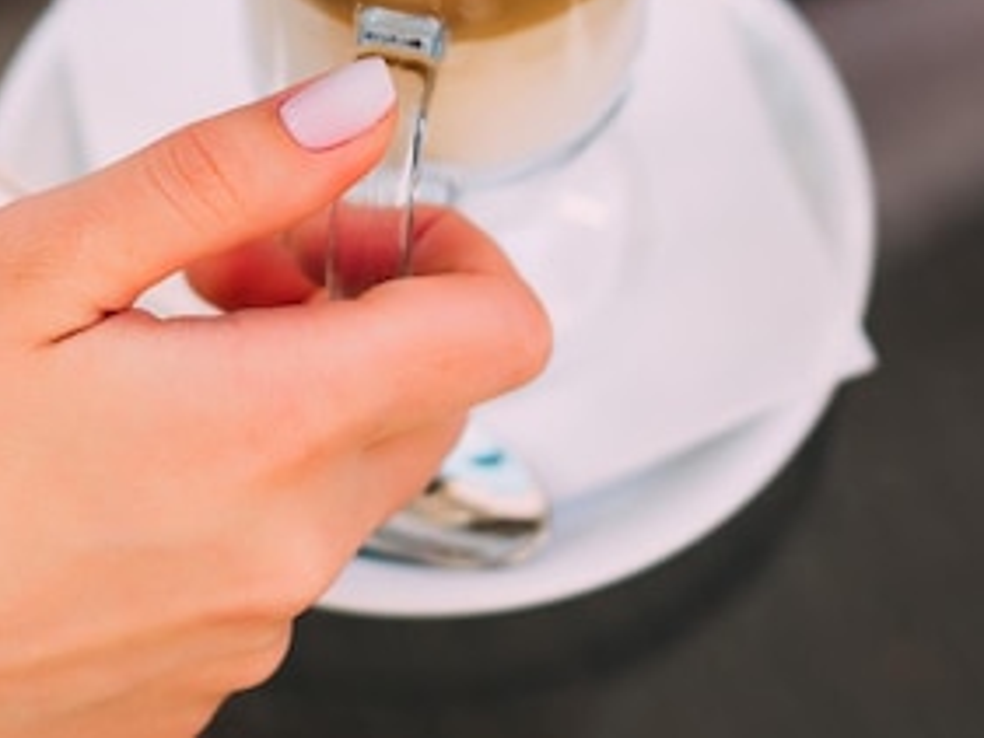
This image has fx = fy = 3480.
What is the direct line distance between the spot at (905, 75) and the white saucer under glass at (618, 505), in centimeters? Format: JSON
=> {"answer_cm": 11}
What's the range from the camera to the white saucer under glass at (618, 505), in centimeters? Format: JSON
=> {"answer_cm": 58}
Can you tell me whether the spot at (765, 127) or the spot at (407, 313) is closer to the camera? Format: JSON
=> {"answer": "spot at (407, 313)"}
